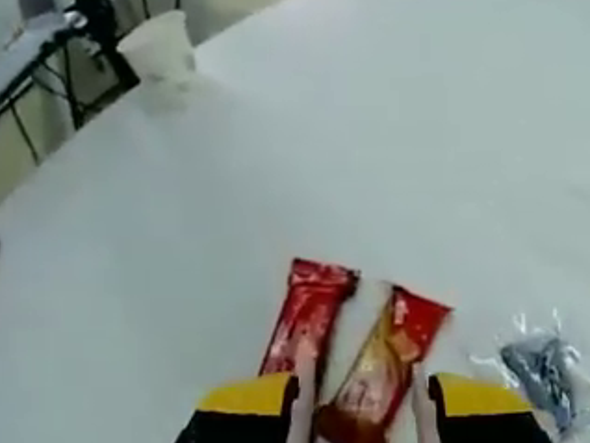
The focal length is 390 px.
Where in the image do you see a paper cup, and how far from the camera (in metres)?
(160,41), 0.324 metres

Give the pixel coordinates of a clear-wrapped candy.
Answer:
[553, 371]

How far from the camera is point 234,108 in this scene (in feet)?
1.139

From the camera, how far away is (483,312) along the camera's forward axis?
17.4 centimetres

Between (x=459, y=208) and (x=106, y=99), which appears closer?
(x=459, y=208)

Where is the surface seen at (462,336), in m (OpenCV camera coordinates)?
(0.078, 0.057, 0.170)

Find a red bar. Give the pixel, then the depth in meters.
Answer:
[307, 314], 0.190 meters

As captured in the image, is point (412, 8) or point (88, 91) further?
point (88, 91)

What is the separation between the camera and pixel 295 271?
20.9cm

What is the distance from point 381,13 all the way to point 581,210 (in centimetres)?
31.8

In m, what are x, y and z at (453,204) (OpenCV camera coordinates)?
(0.092, -0.009, 0.216)

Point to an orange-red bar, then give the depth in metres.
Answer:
(377, 375), 0.161 metres

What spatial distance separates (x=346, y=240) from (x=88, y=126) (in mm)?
379

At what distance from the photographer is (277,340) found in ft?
0.610

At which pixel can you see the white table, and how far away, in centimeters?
(505, 88), 26.3 centimeters

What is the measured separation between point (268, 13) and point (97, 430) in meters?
0.500

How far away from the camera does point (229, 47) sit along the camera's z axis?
1.441 ft

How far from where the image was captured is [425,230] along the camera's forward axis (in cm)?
21.2

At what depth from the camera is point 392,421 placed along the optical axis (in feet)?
0.507

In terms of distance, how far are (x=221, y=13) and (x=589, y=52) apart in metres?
3.006

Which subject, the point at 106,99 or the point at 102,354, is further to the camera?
the point at 106,99

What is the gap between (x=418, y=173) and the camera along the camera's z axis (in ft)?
0.782
